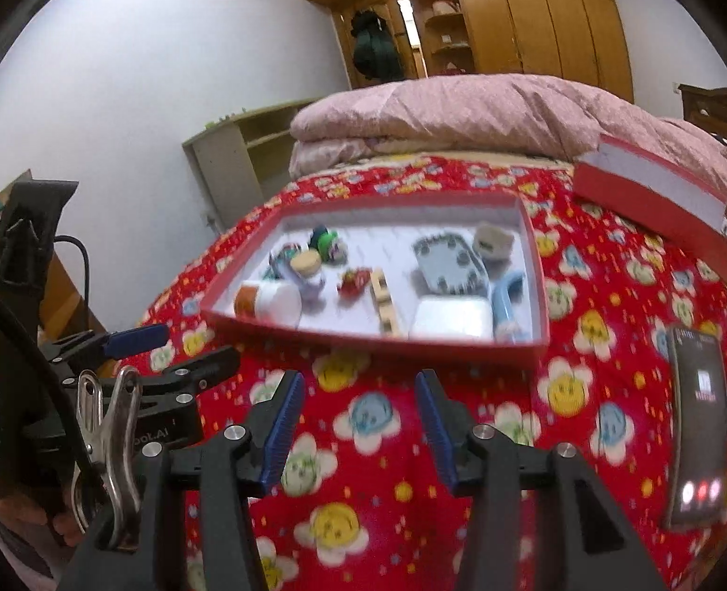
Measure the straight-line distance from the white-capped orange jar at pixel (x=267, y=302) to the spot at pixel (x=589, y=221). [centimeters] ~32.9 cm
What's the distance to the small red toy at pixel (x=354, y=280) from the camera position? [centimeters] ~23.6 cm
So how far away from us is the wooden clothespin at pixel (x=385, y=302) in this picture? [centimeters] ~21.9 cm
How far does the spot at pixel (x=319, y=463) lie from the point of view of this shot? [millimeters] ~151 mm
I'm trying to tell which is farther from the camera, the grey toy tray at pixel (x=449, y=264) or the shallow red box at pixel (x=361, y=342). The grey toy tray
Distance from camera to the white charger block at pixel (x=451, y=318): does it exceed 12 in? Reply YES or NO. NO
